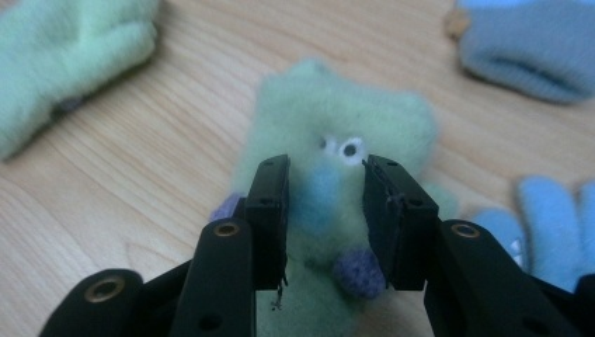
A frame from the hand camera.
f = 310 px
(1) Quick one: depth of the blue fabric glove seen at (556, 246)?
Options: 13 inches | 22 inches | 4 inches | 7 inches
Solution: 4 inches
